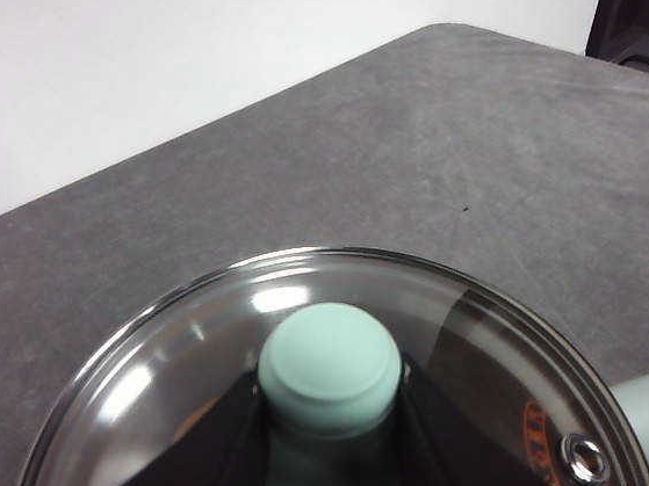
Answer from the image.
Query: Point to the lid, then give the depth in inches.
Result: [185, 354], 6.9 inches
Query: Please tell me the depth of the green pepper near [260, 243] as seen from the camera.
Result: No green pepper in this image
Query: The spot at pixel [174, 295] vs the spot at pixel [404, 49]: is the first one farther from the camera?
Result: No
